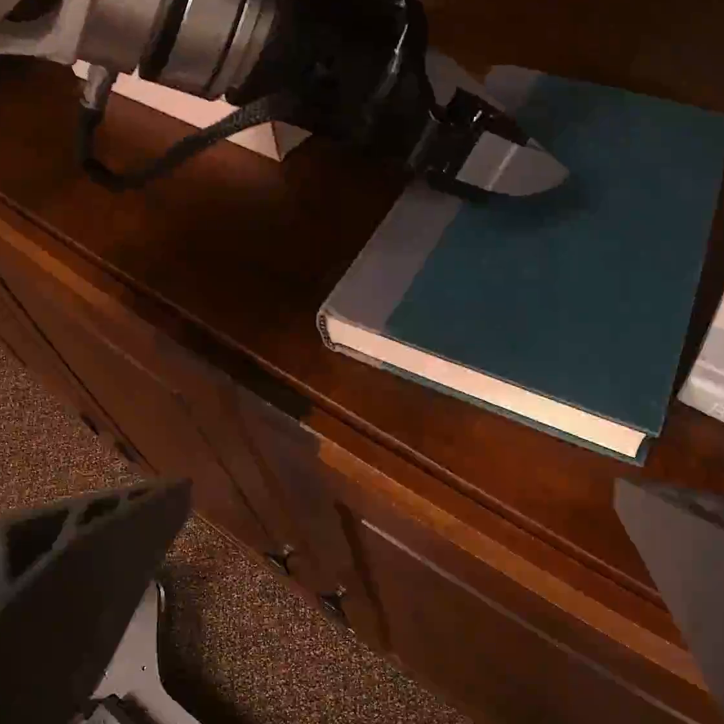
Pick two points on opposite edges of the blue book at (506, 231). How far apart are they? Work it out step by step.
Real size: about 15.7 cm
Endpoints: (401, 197), (694, 293)
Size in pixels = sqrt((694 - 401)^2 + (293 - 197)^2) = 308 px
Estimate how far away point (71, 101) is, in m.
0.478
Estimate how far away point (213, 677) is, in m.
0.900
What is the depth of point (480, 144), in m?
0.267
